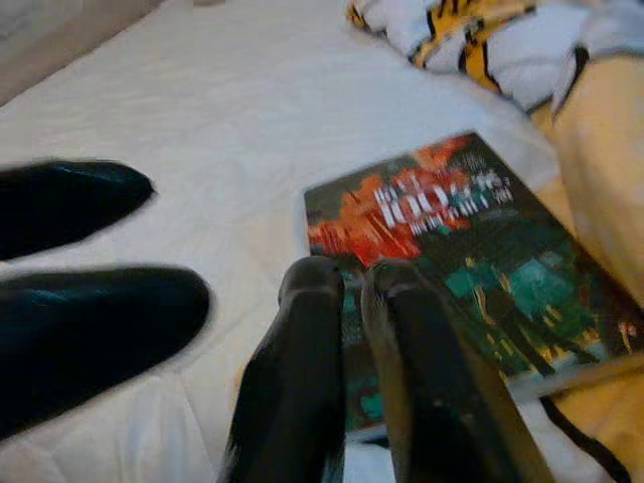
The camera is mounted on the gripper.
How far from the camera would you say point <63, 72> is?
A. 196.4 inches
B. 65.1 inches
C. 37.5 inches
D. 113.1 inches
C
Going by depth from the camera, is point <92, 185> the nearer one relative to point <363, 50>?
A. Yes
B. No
A
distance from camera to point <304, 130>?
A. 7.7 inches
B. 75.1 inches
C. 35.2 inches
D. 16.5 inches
D
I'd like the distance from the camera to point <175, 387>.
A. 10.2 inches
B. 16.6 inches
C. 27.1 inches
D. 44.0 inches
A
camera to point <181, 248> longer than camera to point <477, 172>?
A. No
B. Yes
B
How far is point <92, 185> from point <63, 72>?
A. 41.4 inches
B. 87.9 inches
A
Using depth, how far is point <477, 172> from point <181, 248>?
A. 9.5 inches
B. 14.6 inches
A
